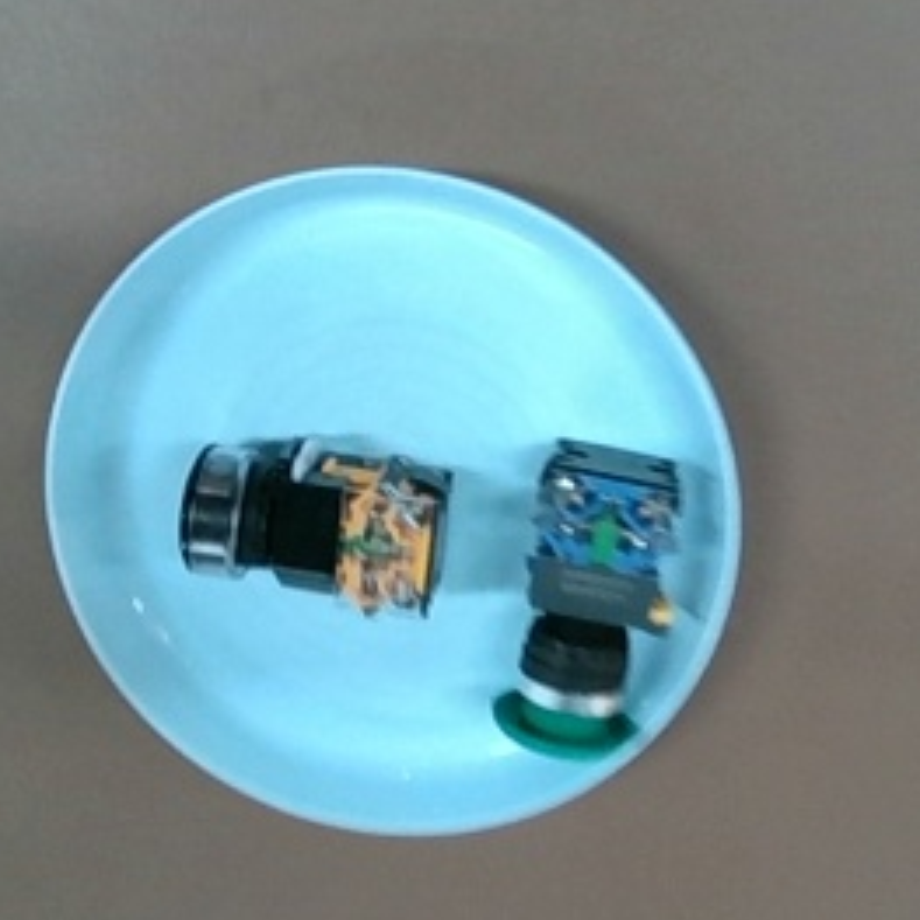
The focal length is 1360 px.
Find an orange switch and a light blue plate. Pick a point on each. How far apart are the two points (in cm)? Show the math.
Orange switch: at (313, 526), depth: about 34.8 cm
Light blue plate: at (386, 278), depth: about 35.3 cm
Difference in the image plane: about 6.7 cm
Depth difference = 35.3 - 34.8 = 0.5 cm
Straight-line distance = sqrt(difference in the image plane^2 + depth difference^2) = sqrt(6.7^2 + 0.5^2) = 6.7 cm
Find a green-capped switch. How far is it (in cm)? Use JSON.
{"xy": [592, 592], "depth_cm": 34.4}
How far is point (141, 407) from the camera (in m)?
0.371
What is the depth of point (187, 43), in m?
0.344
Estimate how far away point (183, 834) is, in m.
0.415
